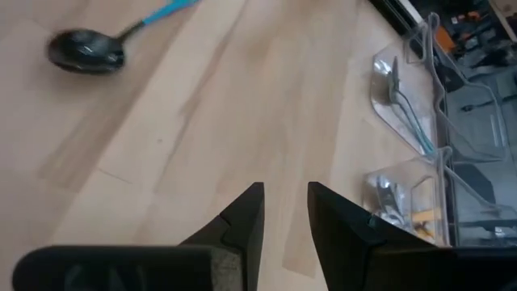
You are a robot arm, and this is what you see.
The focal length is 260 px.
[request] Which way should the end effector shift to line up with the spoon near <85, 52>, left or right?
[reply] Left.
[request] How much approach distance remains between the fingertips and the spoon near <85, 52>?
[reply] 97 mm.
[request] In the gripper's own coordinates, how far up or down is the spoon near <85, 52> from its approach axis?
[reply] 54 mm up.
